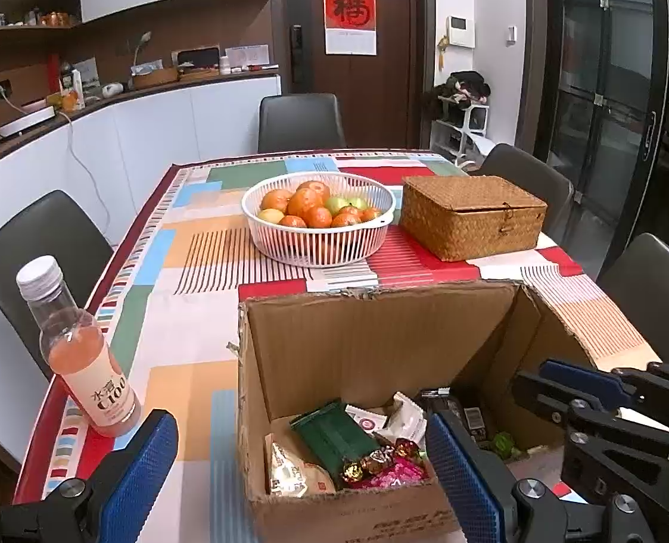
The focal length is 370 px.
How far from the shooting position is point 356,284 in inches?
20.35

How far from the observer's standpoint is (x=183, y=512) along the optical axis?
0.244 meters

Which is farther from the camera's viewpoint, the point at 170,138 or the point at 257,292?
the point at 170,138

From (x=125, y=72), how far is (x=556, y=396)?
7.775ft

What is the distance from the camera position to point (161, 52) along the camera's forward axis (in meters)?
1.673

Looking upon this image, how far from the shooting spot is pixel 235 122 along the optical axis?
1764 millimetres

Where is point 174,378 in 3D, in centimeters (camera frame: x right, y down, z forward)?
(-18.0, 11.8, 37.1)

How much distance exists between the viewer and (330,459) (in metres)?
0.267

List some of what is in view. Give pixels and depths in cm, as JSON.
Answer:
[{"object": "green packet", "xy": [332, 436], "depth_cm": 28.8}, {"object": "closed wicker box", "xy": [471, 216], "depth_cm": 54.7}, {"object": "tan bag", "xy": [295, 475], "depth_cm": 22.0}, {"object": "open cardboard box", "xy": [364, 519], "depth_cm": 16.1}]

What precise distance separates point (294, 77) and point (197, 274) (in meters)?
1.994

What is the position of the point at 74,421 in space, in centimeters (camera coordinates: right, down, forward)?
(-28.5, 15.8, 30.3)

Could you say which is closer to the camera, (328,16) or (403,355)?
(403,355)

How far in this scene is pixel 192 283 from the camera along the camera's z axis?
0.523 meters

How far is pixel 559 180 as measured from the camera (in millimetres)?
727

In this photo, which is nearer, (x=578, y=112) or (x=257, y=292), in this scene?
(x=257, y=292)

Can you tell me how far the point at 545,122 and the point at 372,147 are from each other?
122.9cm

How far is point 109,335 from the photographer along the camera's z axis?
411mm

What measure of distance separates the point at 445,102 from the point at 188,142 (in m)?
1.523
